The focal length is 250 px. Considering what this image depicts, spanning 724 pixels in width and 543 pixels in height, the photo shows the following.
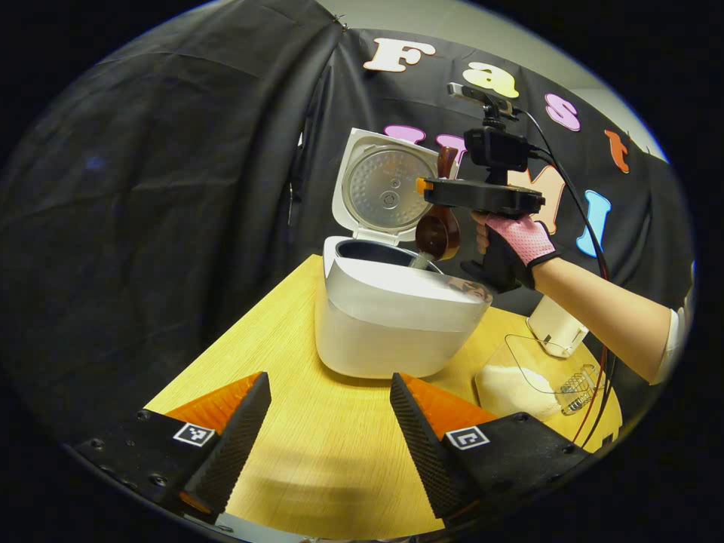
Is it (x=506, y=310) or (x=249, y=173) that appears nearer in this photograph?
(x=249, y=173)

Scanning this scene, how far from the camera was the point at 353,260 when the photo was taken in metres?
0.264

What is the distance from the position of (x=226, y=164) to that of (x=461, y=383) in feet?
2.375

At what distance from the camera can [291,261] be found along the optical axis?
0.858m

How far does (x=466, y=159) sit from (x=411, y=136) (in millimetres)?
203

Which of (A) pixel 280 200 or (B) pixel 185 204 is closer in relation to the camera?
(B) pixel 185 204

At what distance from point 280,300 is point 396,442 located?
355mm

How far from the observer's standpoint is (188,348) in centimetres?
51.9

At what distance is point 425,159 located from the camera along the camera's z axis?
403 mm

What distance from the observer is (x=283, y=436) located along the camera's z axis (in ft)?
0.626

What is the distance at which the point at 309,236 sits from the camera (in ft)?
2.702

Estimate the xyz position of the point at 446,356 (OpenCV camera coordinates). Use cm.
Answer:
(12.0, 13.1, 30.0)

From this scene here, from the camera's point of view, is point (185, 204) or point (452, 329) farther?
point (185, 204)

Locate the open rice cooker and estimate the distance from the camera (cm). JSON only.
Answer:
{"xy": [397, 317], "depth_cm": 24.8}

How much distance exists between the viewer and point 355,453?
0.191 metres

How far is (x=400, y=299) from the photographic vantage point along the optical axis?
0.785ft

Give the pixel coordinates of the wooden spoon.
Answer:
(439, 226)

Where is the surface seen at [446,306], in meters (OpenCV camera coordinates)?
(0.092, 0.042, 0.250)

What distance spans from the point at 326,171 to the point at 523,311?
36.35 inches
